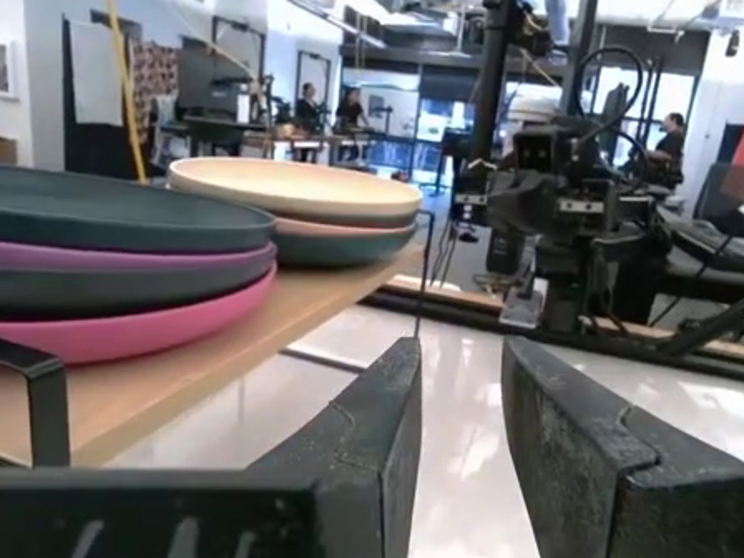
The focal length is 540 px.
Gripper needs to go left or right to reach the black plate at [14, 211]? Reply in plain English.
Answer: With respect to the fingers, the black plate at [14, 211] is located on the left.
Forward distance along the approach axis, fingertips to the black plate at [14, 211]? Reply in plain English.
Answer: The black plate at [14, 211] lies ahead of the gripper tips, along the gripper axis, by 70 millimeters.
